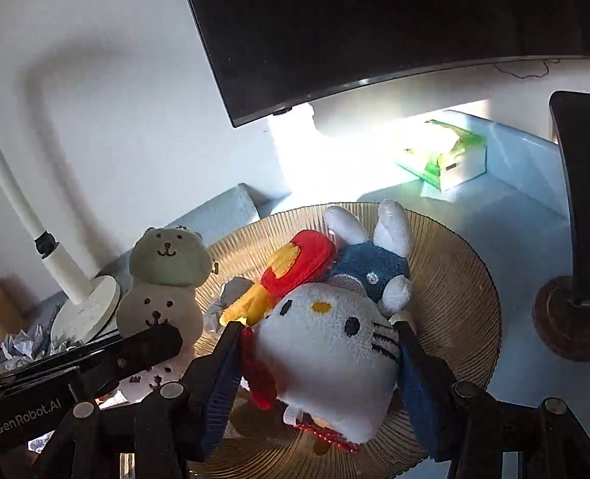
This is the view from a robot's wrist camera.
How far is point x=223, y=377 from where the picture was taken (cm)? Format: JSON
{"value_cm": 8.9}
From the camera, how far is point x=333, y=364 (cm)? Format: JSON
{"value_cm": 9.1}
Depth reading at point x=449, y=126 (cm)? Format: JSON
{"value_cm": 42.0}
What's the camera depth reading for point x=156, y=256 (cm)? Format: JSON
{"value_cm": 17.6}
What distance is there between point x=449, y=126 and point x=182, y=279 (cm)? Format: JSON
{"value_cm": 43.5}
